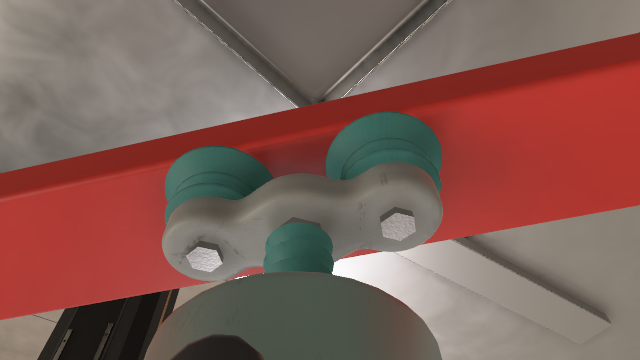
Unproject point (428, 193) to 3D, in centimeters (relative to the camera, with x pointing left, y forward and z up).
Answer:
(-2.5, 10.5, -0.3)

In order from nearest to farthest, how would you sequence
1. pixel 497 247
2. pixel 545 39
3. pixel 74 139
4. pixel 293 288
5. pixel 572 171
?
pixel 293 288
pixel 572 171
pixel 545 39
pixel 74 139
pixel 497 247

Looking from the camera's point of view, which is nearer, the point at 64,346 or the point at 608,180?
the point at 608,180

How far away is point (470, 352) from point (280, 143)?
0.61 meters

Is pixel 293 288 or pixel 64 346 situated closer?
pixel 293 288

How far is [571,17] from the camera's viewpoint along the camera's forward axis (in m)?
0.38

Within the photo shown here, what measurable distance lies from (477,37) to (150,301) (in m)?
0.85

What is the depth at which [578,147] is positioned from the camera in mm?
128

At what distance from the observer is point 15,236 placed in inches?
5.62

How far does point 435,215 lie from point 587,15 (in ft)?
1.18

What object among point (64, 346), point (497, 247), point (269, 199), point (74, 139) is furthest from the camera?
point (64, 346)

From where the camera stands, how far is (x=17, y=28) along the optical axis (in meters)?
0.38

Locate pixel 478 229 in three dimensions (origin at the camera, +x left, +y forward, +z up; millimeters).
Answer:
(-50, 145, -16)

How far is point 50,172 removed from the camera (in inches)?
5.52

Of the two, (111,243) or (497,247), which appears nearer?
(111,243)

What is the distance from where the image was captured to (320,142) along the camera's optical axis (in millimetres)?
125

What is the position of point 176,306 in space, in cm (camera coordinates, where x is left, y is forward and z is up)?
(58.0, 185.3, -51.2)

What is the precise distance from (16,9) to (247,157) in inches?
13.89

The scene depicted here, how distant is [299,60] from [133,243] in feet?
0.91

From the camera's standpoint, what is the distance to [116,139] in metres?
0.44

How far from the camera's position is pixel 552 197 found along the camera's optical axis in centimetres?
13.8

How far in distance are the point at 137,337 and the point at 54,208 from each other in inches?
34.07

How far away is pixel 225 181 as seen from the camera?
0.12 m
